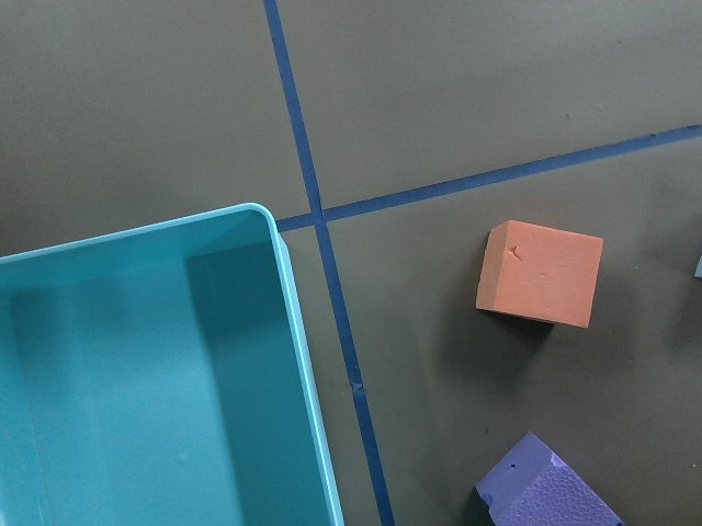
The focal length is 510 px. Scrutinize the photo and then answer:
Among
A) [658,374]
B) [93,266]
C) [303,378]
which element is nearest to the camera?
[303,378]

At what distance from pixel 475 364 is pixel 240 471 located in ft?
0.641

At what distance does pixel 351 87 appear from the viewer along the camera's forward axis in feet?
1.304

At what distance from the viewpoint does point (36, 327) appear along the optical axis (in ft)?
1.289

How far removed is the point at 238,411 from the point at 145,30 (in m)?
0.307

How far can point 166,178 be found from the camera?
0.397 metres

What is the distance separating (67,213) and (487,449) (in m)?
0.371

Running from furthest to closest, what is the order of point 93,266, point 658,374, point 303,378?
1. point 658,374
2. point 93,266
3. point 303,378

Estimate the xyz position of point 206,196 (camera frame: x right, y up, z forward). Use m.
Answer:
(-0.112, 0.054, 0.396)

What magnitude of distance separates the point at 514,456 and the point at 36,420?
36.2cm

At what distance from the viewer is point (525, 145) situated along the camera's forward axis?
393 millimetres

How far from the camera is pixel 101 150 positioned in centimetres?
39.9

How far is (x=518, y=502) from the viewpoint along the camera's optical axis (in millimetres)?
326

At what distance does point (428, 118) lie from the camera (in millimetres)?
395

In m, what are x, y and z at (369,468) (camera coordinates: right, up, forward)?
(0.013, -0.153, 0.385)

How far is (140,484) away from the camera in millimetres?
386

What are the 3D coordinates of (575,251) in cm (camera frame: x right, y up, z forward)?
(14.5, 0.9, 33.1)

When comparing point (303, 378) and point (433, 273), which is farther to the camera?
point (433, 273)

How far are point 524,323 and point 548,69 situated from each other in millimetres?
198

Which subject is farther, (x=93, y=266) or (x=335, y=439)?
(x=335, y=439)

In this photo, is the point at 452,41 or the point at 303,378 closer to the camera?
the point at 303,378

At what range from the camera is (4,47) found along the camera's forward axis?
404 millimetres

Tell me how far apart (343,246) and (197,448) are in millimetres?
190
